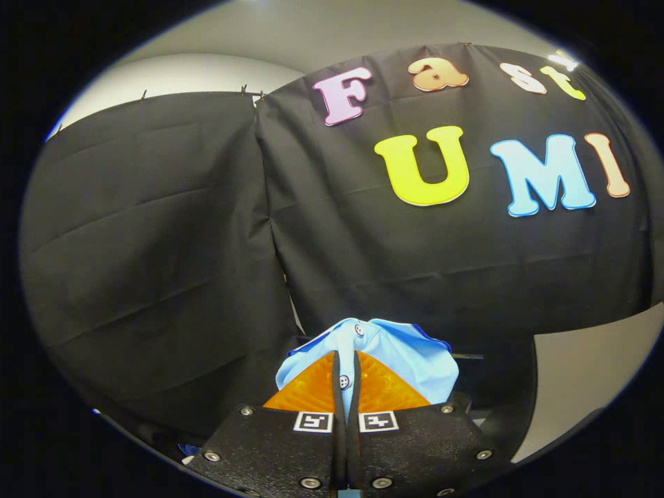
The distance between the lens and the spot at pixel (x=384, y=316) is 0.829 m.
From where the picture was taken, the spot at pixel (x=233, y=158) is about 0.821 m away.
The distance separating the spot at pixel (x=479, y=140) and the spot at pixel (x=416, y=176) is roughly 0.289 m.
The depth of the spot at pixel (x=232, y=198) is 0.807 m.
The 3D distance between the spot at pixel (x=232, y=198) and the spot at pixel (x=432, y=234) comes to 0.756 m.
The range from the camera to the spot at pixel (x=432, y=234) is 0.720 m.
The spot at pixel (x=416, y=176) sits 0.711 m from the camera.
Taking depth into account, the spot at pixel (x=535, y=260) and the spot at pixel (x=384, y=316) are 0.623 m apart.
